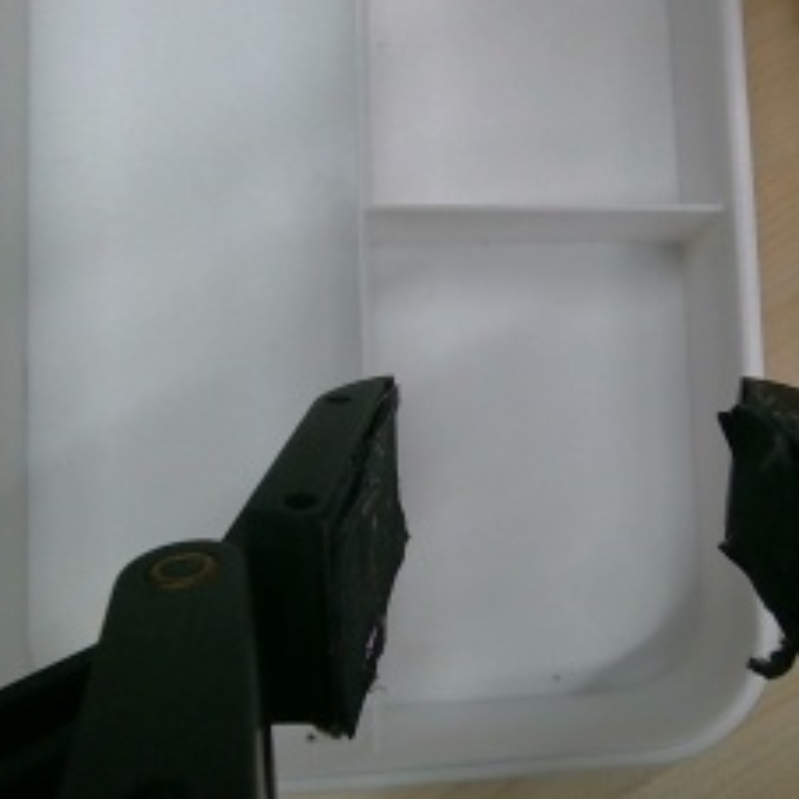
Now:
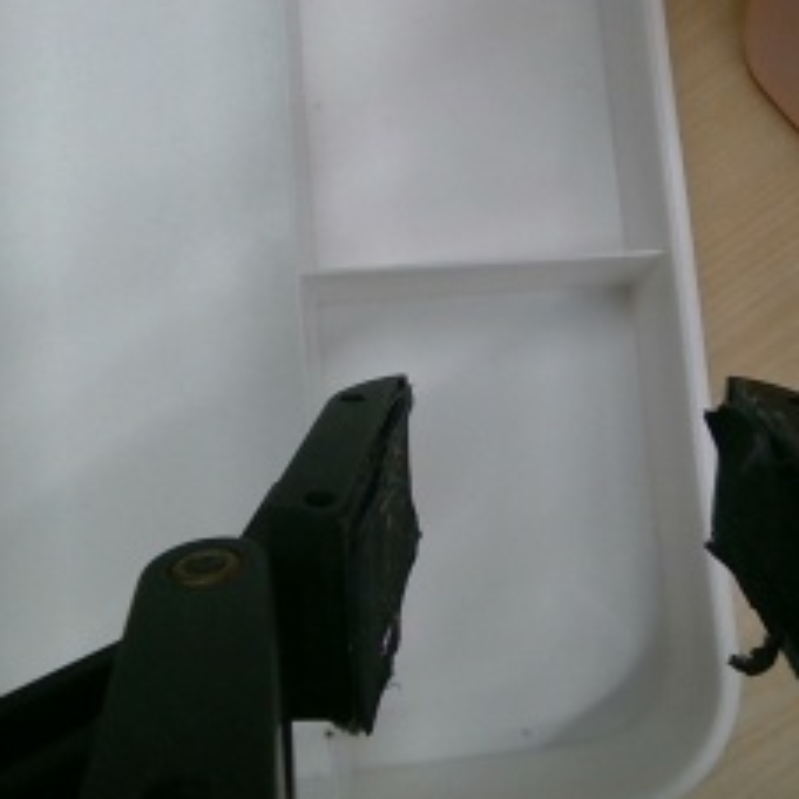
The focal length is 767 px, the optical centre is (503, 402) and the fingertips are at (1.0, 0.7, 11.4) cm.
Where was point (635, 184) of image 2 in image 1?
[695, 139]
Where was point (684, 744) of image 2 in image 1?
[714, 696]
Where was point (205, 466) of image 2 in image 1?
[253, 405]
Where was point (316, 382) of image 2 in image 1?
[366, 323]
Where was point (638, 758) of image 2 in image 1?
[669, 707]
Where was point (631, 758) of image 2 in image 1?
[661, 707]
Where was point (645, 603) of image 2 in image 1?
[682, 561]
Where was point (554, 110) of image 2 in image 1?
[617, 61]
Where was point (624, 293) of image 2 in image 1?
[677, 251]
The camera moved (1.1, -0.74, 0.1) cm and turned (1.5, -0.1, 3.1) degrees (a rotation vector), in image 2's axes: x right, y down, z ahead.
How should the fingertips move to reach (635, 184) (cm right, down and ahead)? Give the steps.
In image 1: (695, 139)
Lens distortion: small
Without the rotation = (695, 139) rotated by (-1.5, 0.1, -3.1) degrees = (681, 151)
Disparity in x = 681 - 635 = 46 px
Pixels from centre = 681 - 503 = 178 px
Depth = (focal length × move right - pixels from centre × move ahead) / disparity = (767 × 1.1 - 178 × 0.1) / 46 = (843.7 - 17.8) / 46 = 825.9 / 46 = 18.0 cm
Right of the camera = (x - centre x) × depth / focal length = (635 - 503) × 18.0 / 767 = 3.1 cm
Down from the camera = (y - centre y) × depth / focal length = (184 - 402) × 18.0 / 767 = -5.1 cm
Offset = (right, down, depth) - fingertips = (3.1, -5.1, 18.0) - (1.0, 0.7, 11.4) = (2.1, -5.8, 6.6) cm
Between the fingers? no
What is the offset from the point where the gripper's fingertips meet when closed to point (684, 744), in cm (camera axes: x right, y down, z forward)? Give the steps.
In image 1: (714, 696)
Lens distortion: small
Without the rotation = (714, 696) rotated by (-1.5, 0.1, -3.1) degrees = (734, 707)
Disparity in x = 734 - 684 = 50 px
Pixels from centre = 734 - 503 = 231 px
Depth = (focal length × move right - pixels from centre × move ahead) / disparity = (767 × 1.1 - 231 × 0.1) / 50 = (843.7 - 23.1) / 50 = 820.6 / 50 = 16.4 cm
Right of the camera = (x - centre x) × depth / focal length = (684 - 503) × 16.4 / 767 = 3.9 cm
Down from the camera = (y - centre y) × depth / focal length = (744 - 402) × 16.4 / 767 = 7.3 cm
Offset = (right, down, depth) - fingertips = (3.9, 7.3, 16.4) - (1.0, 0.7, 11.4) = (2.9, 6.6, 5.0) cm
Between the fingers? no
